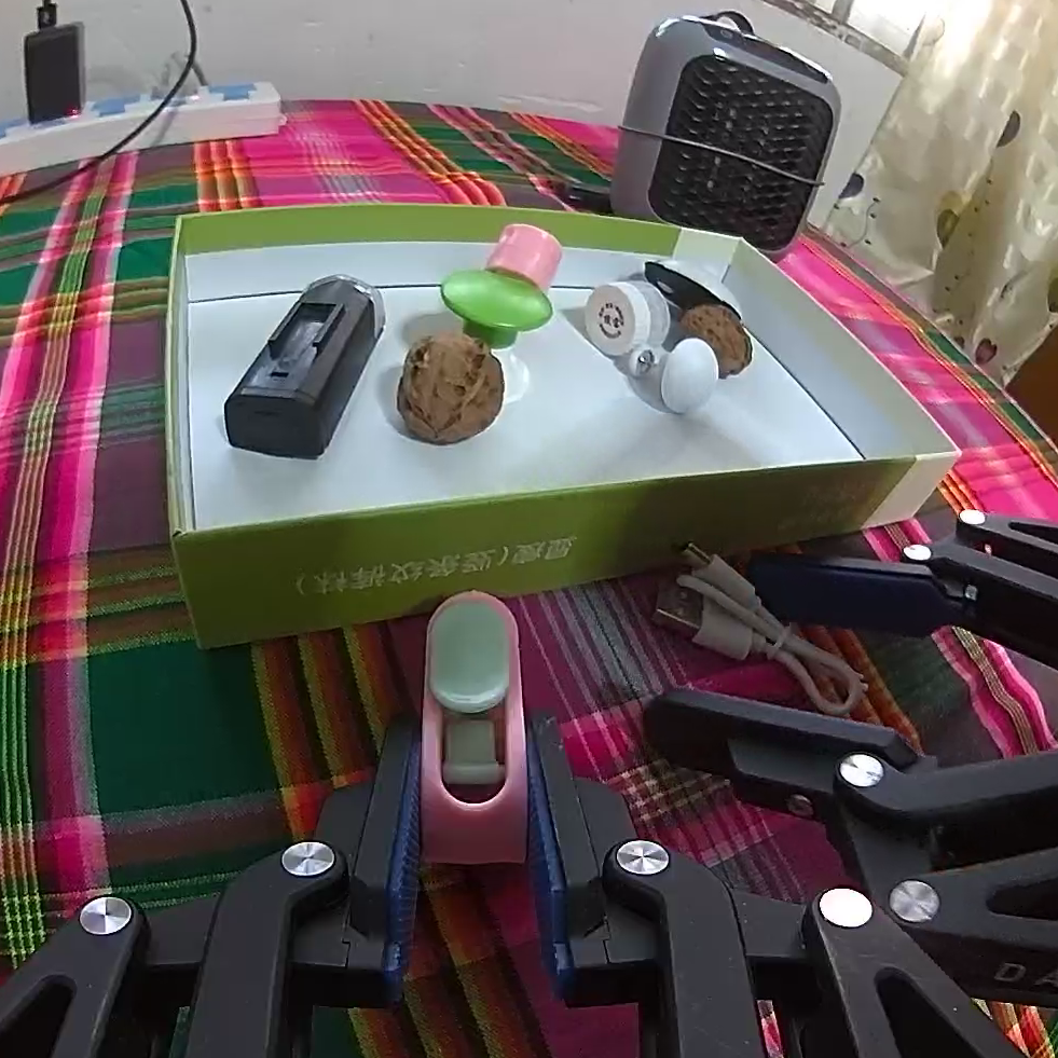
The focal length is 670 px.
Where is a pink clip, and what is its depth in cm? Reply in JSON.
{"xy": [461, 833], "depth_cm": 10.2}
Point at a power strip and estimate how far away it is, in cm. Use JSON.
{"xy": [221, 112], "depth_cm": 32.8}
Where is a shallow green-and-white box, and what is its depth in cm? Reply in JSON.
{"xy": [641, 496], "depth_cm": 13.5}
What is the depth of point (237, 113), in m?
0.332
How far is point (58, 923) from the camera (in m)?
0.090
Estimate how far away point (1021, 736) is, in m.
0.156
